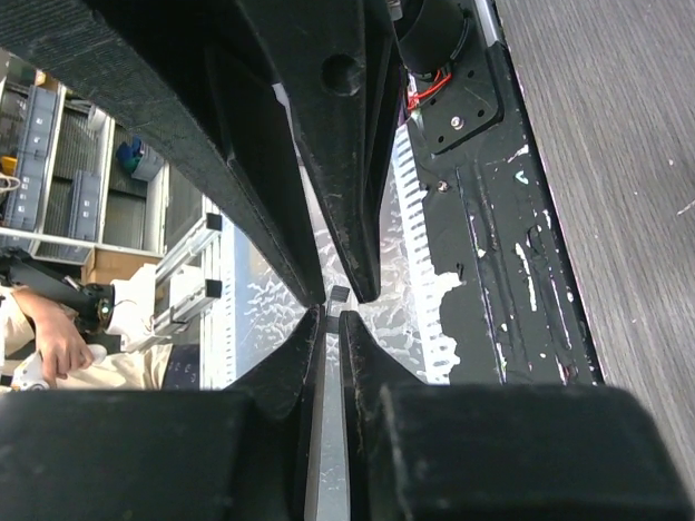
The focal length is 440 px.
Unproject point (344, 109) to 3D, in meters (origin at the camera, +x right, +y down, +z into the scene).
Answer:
(-0.001, -0.033, 0.095)

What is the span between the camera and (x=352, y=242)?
0.125m

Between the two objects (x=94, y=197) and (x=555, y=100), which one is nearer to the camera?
(x=555, y=100)

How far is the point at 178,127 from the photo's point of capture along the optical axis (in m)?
0.095

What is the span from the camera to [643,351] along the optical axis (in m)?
0.247

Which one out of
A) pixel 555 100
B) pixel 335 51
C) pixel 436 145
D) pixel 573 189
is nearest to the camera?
pixel 335 51

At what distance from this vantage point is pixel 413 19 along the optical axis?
34.5cm

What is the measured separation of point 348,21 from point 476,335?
0.937 feet

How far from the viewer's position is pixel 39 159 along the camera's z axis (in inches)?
123.00

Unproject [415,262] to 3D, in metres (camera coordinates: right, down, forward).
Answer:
(0.060, 0.002, 0.384)

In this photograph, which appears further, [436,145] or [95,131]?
[95,131]

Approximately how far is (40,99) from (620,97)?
4.018 meters

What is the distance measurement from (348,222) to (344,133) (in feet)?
0.091

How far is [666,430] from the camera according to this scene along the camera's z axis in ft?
0.765

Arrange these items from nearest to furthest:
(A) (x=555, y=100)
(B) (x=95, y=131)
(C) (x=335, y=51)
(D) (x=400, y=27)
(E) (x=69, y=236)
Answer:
(C) (x=335, y=51)
(A) (x=555, y=100)
(D) (x=400, y=27)
(E) (x=69, y=236)
(B) (x=95, y=131)

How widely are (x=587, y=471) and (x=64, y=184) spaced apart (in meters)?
4.032

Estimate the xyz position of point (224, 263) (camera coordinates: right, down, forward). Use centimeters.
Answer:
(-19.3, 0.5, 68.3)

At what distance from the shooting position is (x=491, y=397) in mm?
34

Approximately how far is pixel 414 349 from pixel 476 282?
7.9cm

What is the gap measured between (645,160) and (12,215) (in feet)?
11.980

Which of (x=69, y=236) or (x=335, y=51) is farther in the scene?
(x=69, y=236)

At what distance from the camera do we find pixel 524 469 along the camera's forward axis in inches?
1.20

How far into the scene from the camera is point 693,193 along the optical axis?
9.53 inches
